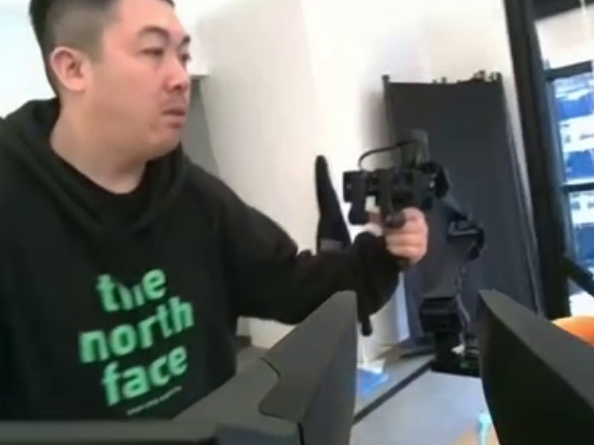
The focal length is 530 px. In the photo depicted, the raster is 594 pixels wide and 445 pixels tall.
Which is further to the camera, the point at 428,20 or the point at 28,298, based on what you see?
the point at 428,20

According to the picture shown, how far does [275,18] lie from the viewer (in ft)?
11.52

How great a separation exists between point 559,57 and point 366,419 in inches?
122.84

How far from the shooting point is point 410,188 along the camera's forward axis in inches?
28.84

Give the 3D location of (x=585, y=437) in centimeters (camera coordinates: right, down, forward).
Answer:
(3.5, 2.6, 5.9)

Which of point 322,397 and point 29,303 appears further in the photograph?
point 29,303

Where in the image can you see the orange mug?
(593,337)

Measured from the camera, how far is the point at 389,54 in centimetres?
373.8

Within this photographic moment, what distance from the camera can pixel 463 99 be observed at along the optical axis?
140.88 inches

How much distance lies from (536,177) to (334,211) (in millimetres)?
2595

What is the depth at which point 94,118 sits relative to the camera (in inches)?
26.89

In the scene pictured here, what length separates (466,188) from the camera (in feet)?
11.50

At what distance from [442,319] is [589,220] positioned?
11.772ft

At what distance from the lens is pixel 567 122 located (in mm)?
3969

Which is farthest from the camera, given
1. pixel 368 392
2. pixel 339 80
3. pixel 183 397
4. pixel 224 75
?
pixel 224 75

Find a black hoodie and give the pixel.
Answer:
(89, 303)

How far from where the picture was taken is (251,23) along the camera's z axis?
364.6cm

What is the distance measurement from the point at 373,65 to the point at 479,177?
1078mm

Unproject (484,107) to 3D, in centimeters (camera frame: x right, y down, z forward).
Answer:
(130.6, -80.0, 351.1)
